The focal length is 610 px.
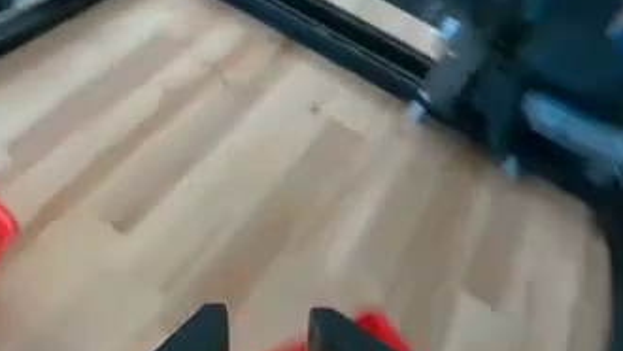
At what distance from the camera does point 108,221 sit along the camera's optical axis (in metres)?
0.412

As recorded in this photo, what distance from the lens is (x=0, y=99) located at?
1.510 feet

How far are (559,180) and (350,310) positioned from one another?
1.060 feet

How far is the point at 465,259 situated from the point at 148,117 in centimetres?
29.1

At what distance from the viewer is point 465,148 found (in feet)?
2.138

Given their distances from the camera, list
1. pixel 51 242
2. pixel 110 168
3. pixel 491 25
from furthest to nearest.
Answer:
pixel 491 25 > pixel 110 168 > pixel 51 242

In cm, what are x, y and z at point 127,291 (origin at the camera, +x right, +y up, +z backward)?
(-11.8, -7.4, -37.7)

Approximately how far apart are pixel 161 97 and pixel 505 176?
13.59 inches

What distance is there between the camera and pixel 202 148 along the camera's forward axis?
0.505 metres

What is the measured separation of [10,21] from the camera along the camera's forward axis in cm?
51.5

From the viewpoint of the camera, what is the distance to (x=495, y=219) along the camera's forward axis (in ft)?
1.913

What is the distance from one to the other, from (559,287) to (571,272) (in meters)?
0.029

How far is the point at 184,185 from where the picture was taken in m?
0.465

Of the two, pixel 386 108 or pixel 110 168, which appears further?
pixel 386 108

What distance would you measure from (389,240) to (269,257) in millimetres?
113

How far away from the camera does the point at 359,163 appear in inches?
22.45

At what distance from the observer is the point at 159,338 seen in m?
0.361

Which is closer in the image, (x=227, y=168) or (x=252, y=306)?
(x=252, y=306)

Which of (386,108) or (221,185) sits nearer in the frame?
(221,185)

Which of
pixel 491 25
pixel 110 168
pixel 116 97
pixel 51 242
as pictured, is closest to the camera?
pixel 51 242

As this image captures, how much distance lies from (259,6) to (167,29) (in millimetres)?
118

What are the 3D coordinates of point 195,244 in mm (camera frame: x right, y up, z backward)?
(-83, -49, -427)

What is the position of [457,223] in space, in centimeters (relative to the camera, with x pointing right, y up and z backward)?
(12.6, -4.4, -55.8)
